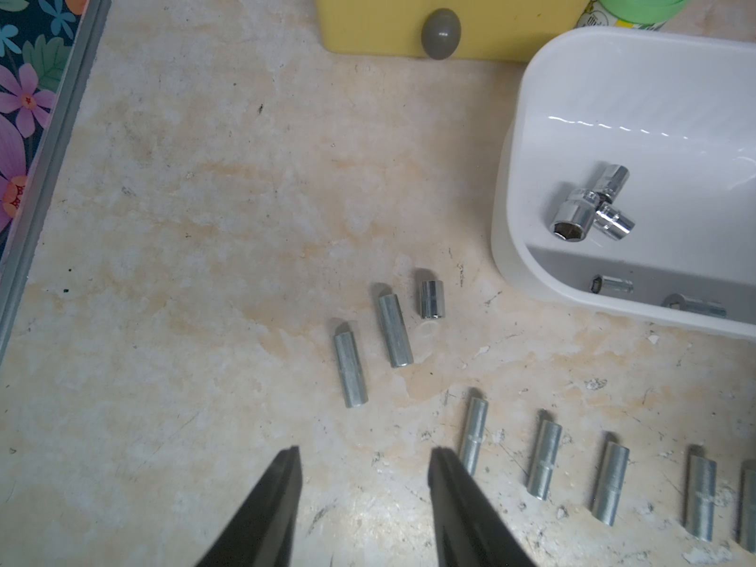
[request] With columns numbered from the right edge, is the column shift that would bring the slim socket at (550, 430) to the centre negative or positive?
A) negative B) positive
[reply] B) positive
[request] Should the camera pan right to bring the stubby chrome socket at (571, 223) to the centre of the shot?
A) yes B) no
[reply] A) yes
